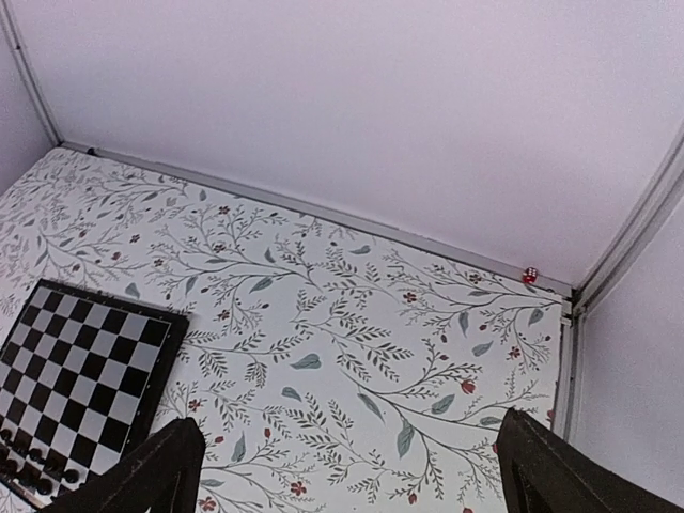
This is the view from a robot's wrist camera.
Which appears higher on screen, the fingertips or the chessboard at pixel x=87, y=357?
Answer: the chessboard at pixel x=87, y=357
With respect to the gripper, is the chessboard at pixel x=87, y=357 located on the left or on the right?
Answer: left
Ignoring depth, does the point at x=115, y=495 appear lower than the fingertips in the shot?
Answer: yes
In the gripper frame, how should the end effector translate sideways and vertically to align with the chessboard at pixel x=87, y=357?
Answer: left 0.305 m, down 0.171 m
